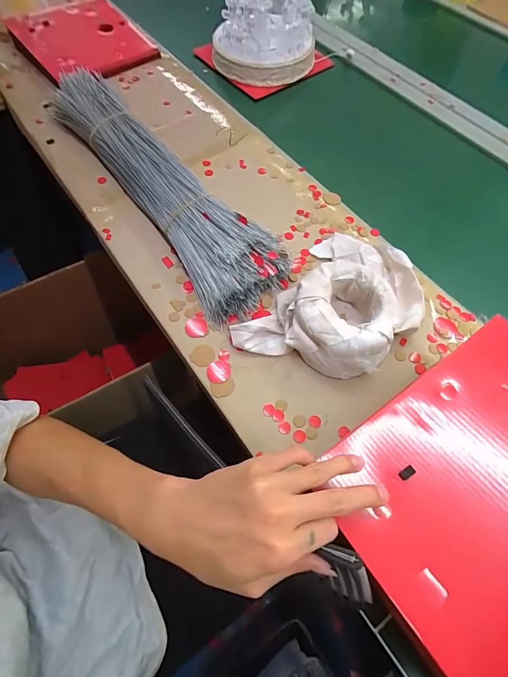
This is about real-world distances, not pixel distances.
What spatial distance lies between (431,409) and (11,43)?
1.073m

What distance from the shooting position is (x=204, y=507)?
0.229 m

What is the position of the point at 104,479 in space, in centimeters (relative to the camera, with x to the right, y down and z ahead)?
(-12.1, 11.4, 26.3)

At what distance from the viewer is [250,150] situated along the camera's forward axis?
1.841 ft

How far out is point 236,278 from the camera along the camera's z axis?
407mm

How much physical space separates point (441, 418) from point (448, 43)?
1.039 metres

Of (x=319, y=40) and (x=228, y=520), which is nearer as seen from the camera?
(x=228, y=520)

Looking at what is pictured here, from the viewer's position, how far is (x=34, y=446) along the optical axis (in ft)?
0.989

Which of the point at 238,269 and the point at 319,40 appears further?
the point at 319,40

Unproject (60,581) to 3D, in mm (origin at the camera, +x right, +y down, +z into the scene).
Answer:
(-215, 270, 361)

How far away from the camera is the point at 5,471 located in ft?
0.981

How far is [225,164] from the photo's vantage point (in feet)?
1.809

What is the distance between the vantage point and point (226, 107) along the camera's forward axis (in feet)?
2.097

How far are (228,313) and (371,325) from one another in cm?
17.1

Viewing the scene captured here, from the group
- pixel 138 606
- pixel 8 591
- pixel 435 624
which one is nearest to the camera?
pixel 435 624

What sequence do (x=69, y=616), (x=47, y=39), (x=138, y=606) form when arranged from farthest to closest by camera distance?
(x=47, y=39) → (x=138, y=606) → (x=69, y=616)

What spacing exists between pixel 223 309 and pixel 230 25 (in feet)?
1.915

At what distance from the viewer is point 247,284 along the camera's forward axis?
1.336ft

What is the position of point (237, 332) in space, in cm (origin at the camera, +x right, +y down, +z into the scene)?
(-2.0, -0.7, 38.9)

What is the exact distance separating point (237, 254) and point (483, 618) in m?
0.409

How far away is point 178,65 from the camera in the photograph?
0.687 metres

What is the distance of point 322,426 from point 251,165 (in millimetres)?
435
